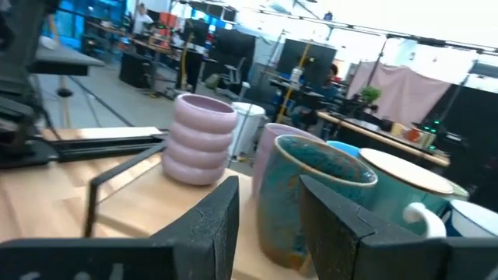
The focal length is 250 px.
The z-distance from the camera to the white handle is 22.7 cm.
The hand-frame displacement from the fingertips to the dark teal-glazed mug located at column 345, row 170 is 9.3 cm to the right, 6.7 cm down and 14.4 cm forward.
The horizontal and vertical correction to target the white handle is 14.4 cm to the right and 8.5 cm down.
